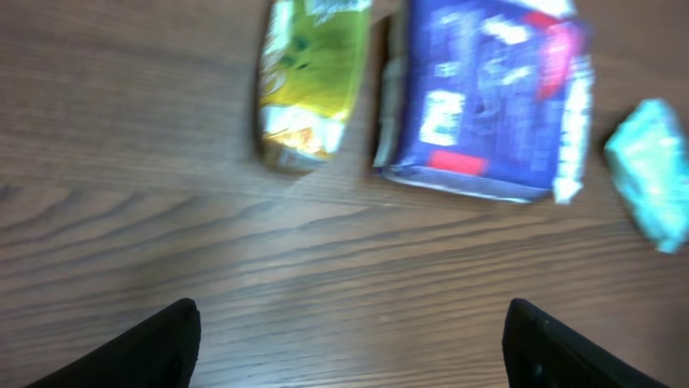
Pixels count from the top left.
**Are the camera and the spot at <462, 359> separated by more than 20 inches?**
no

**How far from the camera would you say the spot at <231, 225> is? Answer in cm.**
22.6 centimeters

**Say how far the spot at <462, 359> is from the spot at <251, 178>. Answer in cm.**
21.6 centimeters

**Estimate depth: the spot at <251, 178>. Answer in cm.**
23.2 centimeters

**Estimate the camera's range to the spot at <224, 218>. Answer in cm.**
22.5 centimeters

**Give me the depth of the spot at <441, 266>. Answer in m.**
0.275 meters

